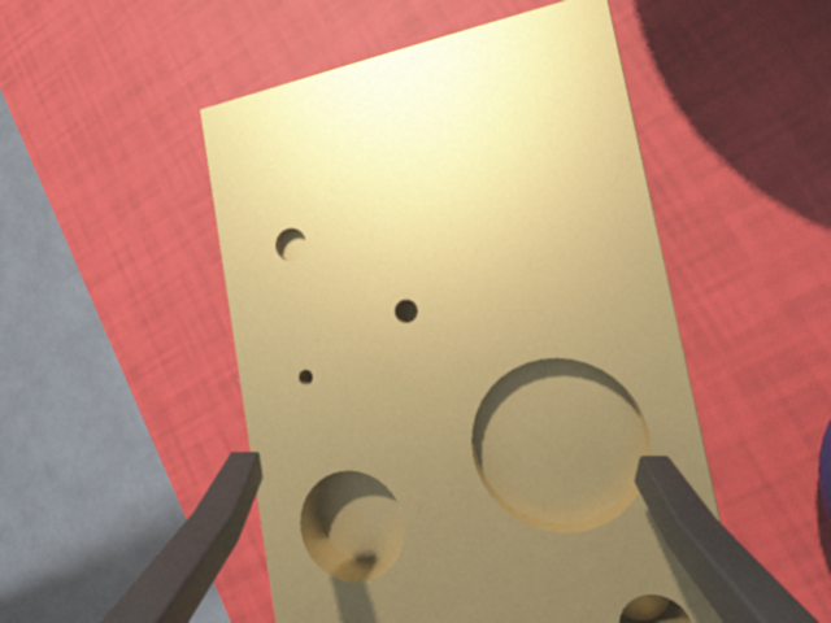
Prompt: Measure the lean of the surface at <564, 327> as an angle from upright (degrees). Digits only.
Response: 90

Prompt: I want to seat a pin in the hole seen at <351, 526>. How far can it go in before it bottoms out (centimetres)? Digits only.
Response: 1.5

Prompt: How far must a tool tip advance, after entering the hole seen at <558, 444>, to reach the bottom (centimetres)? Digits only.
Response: 0.8

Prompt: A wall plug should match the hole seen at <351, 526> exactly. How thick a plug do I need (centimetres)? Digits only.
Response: 3.5

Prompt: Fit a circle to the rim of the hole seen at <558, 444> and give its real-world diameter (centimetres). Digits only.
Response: 5.2

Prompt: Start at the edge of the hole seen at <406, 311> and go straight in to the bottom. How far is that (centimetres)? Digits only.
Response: 1.5

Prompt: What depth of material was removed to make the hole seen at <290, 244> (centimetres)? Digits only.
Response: 0.4

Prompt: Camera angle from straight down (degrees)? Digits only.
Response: 12

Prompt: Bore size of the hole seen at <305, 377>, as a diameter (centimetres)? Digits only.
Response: 0.5

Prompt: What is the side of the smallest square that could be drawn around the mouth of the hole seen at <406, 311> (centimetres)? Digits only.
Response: 0.8

